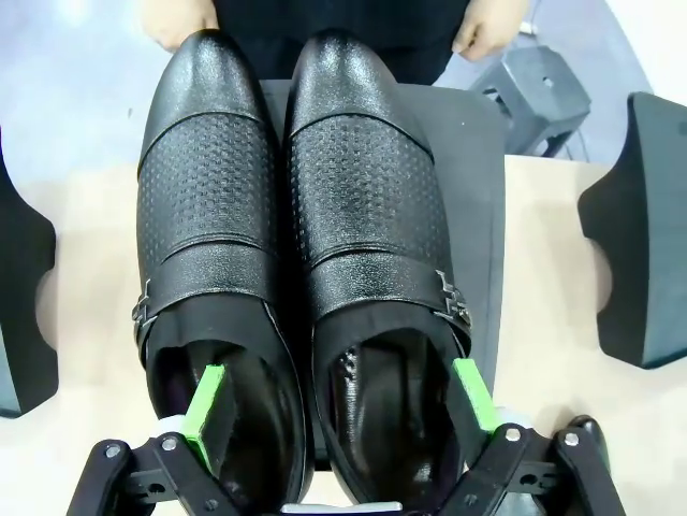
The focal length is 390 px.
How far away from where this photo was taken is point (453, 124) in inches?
9.19

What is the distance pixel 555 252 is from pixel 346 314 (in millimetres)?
289

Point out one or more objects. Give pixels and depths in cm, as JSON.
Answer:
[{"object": "small metal bar buckle", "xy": [456, 303], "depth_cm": 16.4}]

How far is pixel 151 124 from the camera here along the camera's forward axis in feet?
0.614

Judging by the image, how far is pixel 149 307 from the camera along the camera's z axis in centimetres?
14.8

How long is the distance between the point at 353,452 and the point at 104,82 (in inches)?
66.46

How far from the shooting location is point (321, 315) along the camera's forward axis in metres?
0.148

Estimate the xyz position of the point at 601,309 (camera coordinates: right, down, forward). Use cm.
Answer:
(26.4, 4.6, 33.5)

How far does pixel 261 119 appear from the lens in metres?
0.189

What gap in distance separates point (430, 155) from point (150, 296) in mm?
159

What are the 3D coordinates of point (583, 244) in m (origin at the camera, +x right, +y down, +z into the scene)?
(0.248, -0.020, 0.348)

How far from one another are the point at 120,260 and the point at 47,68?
1.751m

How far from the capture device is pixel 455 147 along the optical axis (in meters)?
0.234

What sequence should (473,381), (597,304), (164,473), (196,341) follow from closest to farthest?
(164,473)
(473,381)
(196,341)
(597,304)

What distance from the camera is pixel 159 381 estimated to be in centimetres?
14.2

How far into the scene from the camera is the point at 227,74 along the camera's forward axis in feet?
0.615

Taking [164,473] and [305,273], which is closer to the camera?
[164,473]

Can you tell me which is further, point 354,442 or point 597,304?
point 597,304
